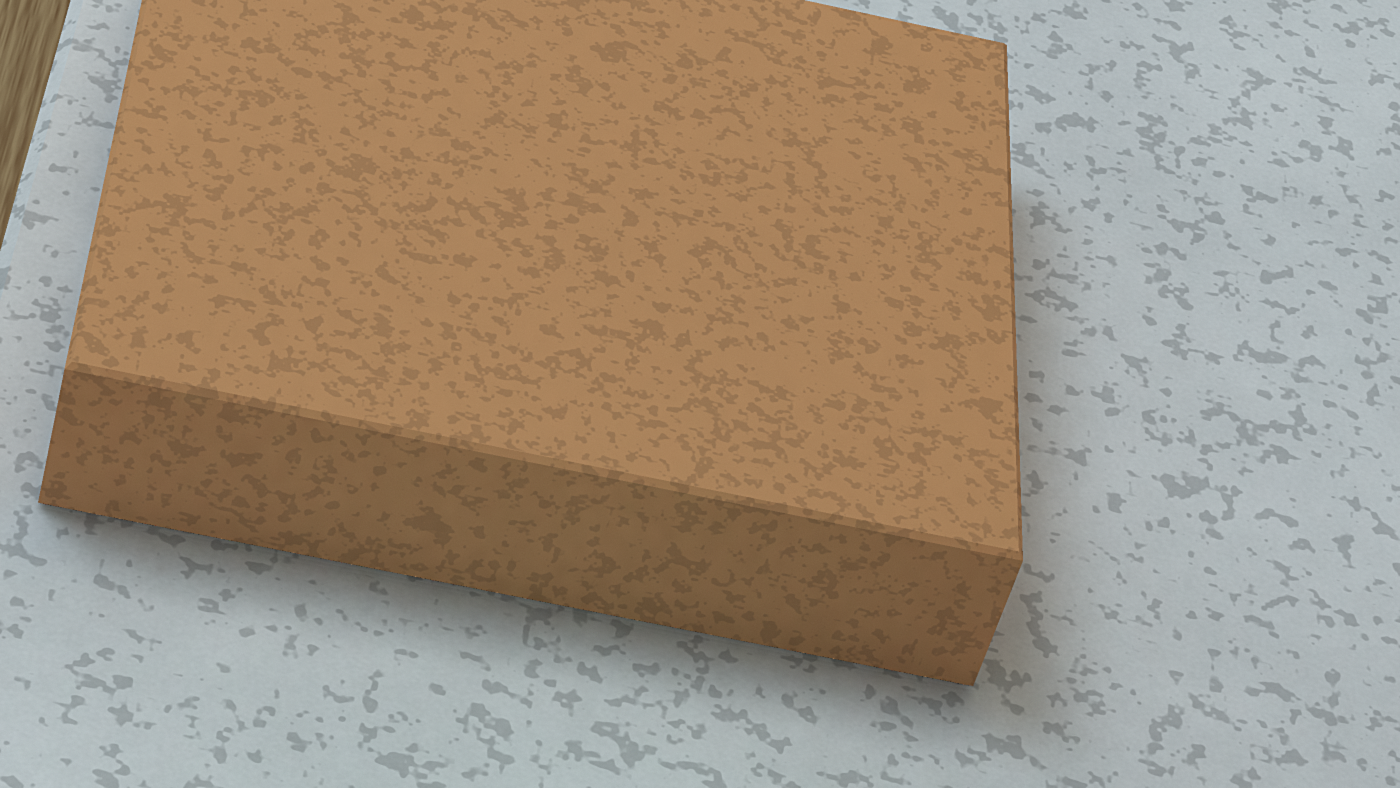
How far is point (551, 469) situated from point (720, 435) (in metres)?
0.025

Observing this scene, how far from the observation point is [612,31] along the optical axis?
67.3 centimetres

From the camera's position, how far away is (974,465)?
62.0 centimetres

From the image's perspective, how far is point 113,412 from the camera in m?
0.597

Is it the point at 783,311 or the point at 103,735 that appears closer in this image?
the point at 103,735

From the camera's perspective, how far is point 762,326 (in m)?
0.631

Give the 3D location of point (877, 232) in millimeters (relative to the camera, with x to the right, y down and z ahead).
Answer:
(25, -23, 652)

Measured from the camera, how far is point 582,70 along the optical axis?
0.664 m

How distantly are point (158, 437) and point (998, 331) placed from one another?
0.400 feet

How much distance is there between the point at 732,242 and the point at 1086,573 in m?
0.069

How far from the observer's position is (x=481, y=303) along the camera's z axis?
620 mm

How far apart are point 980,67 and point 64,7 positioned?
3.831 feet

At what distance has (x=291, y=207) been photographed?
2.052 feet

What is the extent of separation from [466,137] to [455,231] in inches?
0.83

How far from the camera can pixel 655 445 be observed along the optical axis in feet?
1.992

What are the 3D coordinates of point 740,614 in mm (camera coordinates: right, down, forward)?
(5, 30, 617)

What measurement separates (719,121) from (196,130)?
7.9 cm

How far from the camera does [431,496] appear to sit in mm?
605

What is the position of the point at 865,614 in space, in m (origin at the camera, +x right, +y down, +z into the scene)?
(0.022, 0.030, 0.616)
